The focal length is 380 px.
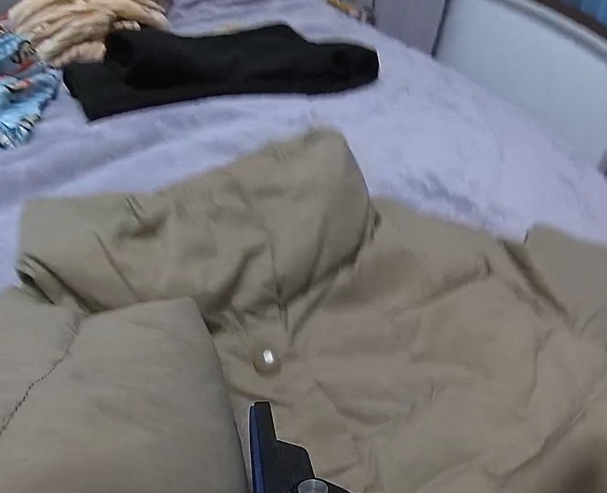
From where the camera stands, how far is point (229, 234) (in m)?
0.22

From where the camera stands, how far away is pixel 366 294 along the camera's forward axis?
0.775 ft

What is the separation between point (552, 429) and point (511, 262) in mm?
137

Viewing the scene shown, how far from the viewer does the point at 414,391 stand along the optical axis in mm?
199

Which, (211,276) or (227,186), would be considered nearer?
(211,276)

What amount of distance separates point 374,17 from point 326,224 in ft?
5.91

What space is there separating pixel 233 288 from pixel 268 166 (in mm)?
92

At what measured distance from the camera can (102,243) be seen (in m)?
0.18

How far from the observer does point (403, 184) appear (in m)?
0.38

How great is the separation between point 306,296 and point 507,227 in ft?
0.83

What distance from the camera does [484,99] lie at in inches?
28.14

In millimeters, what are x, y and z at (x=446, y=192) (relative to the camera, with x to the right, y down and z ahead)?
(150, -60, 387)

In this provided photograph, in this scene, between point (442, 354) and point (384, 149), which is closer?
point (442, 354)

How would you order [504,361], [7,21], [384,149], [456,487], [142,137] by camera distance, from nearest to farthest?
1. [456,487]
2. [504,361]
3. [142,137]
4. [384,149]
5. [7,21]

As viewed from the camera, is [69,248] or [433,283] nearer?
[69,248]

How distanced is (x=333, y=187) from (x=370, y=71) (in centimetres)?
45.5

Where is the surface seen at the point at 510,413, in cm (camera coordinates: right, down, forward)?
(12.7, 9.0, 19.0)

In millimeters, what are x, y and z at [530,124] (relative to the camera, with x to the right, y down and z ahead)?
(484, -274, 687)

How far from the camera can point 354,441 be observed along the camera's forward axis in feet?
0.57

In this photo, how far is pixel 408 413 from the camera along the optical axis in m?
0.19

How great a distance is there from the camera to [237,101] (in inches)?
17.79

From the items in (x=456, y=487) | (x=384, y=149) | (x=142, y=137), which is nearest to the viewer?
(x=456, y=487)

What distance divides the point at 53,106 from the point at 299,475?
0.56 metres
